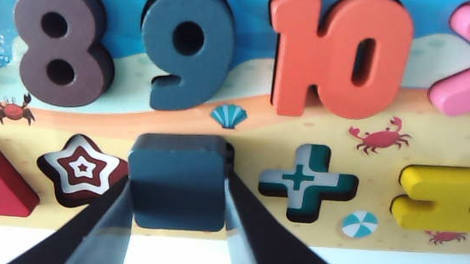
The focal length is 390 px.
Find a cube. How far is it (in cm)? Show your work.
Location: (180, 179)
Edge pixels: (178, 230), (181, 134)
Size in pixels = √((181 − 178)² + (230 − 134)²) = 96 px
Actual size ≈ 3.3 cm
Distance from the camera = focal length × actual size / size in pixels = 390 × 3.3 / 96 = 13.4 cm
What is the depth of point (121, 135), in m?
0.136
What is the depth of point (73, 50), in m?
0.115
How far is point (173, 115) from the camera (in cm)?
13.1
